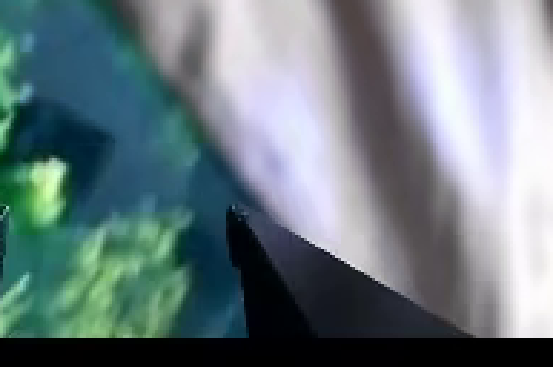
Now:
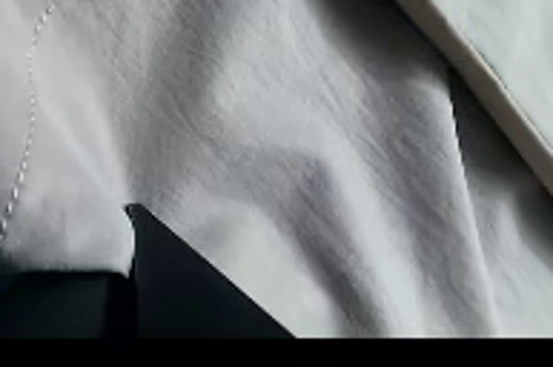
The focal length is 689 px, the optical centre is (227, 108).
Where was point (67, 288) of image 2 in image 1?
on the gripper
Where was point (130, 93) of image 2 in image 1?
out of view
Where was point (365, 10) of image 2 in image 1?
out of view
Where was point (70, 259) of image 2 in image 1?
moved
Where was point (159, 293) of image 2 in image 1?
on the gripper
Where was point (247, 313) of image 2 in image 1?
on the gripper
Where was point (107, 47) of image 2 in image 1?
out of view
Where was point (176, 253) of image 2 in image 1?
on the gripper
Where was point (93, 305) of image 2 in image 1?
on the gripper
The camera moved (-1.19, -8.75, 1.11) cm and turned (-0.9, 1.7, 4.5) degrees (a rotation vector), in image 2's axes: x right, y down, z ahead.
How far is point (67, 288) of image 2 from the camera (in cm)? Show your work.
Same point in image 1: it moves with the camera, so can't triangulate
Depth by eye ≈ 11.2 cm
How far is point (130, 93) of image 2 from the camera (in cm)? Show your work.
Same point in image 1: out of view, so can't triangulate
Depth by eye ≈ 16.7 cm
